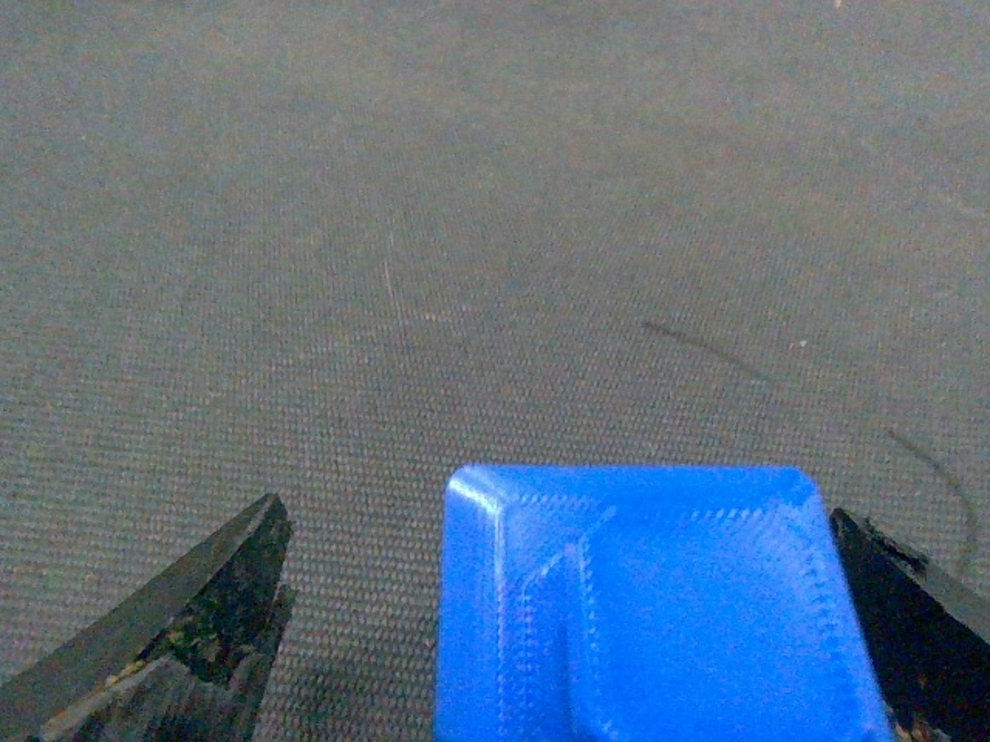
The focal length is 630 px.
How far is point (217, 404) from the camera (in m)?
0.160
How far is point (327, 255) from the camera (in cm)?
19.3
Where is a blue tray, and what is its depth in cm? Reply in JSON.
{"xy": [624, 603], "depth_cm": 6.5}
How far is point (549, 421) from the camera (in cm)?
15.9
